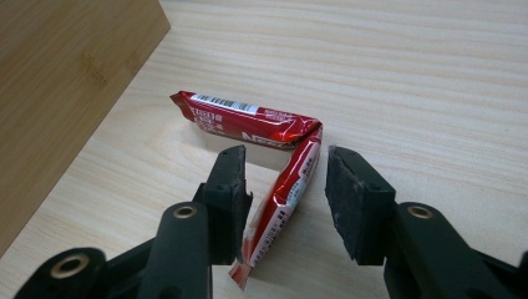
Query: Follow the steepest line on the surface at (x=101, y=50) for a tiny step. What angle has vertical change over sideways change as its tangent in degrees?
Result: 89
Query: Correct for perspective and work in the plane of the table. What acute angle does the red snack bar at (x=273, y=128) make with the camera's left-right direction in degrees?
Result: 20
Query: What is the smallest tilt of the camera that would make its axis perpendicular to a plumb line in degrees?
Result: 60
